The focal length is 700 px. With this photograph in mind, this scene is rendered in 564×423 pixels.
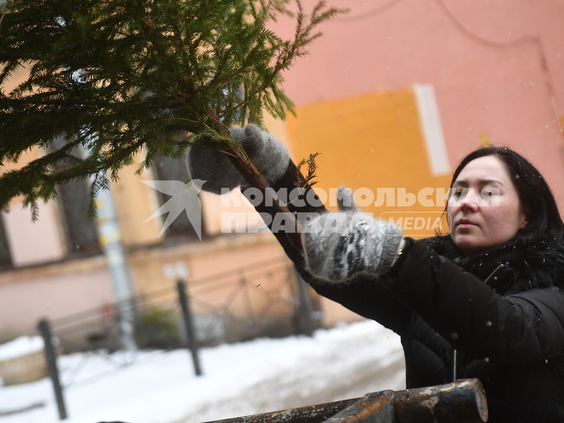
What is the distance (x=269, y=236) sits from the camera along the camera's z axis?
358 inches

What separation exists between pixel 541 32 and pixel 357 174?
12.2 feet

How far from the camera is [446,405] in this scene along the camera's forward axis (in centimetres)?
150

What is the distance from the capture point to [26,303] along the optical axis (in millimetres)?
11396

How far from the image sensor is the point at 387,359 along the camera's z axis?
6.76 metres

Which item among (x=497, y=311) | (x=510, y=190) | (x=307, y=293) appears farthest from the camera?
(x=307, y=293)

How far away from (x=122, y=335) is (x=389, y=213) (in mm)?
4272

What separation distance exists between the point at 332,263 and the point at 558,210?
89cm

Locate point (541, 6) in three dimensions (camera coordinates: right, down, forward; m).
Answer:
(3.74, -2.95, 9.85)

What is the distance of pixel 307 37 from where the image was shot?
2816mm

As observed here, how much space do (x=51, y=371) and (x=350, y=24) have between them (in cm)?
538

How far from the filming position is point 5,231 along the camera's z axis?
1175 cm

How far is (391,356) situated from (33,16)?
18.5ft

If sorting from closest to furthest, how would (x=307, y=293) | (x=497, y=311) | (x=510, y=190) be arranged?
(x=497, y=311) < (x=510, y=190) < (x=307, y=293)

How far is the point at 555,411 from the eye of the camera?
5.70ft

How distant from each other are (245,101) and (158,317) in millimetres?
8196

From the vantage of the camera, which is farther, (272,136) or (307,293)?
(307,293)

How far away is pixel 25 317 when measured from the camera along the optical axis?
11422 mm

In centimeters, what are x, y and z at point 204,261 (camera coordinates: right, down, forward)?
(-106, 68, 961)

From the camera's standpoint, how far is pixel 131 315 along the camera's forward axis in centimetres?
1006

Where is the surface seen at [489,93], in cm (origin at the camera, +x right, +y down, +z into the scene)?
(285, -161, 942)

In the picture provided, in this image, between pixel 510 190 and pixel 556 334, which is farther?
pixel 510 190
